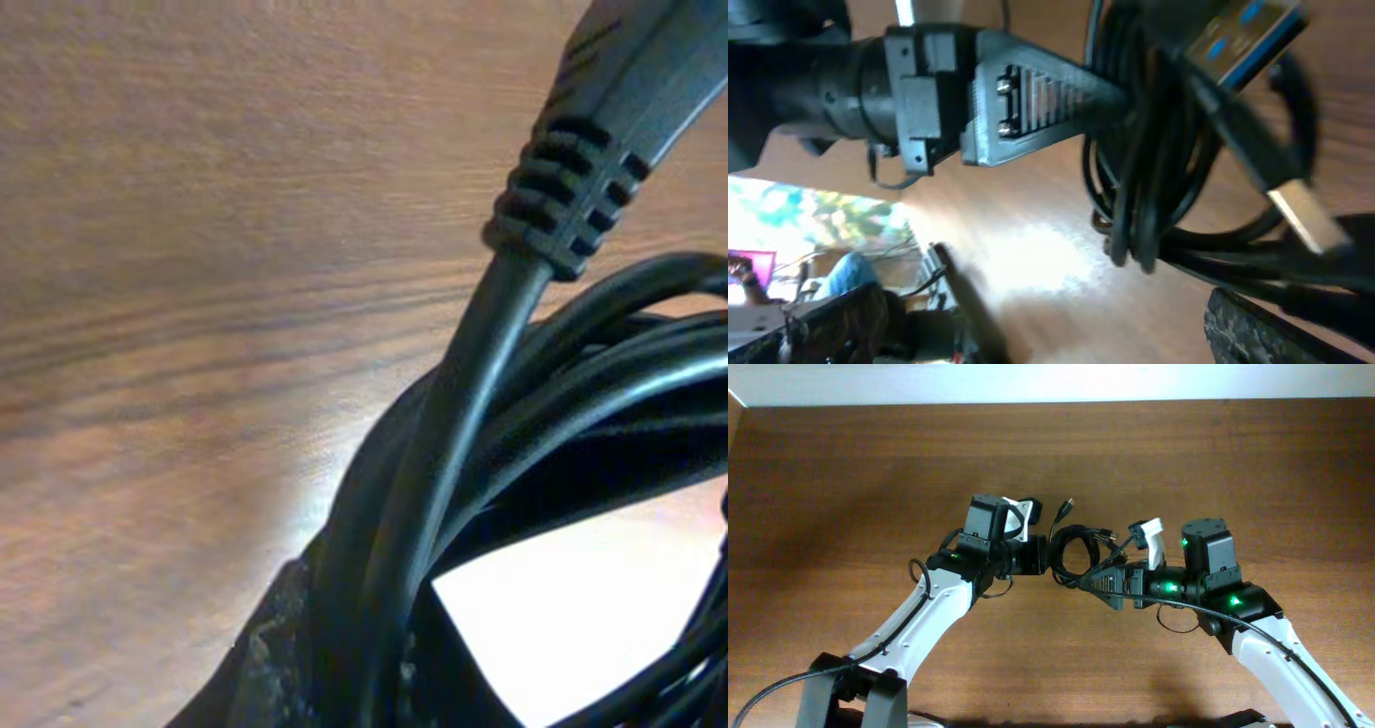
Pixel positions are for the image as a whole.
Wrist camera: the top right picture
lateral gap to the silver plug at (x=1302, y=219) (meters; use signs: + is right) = +0.063
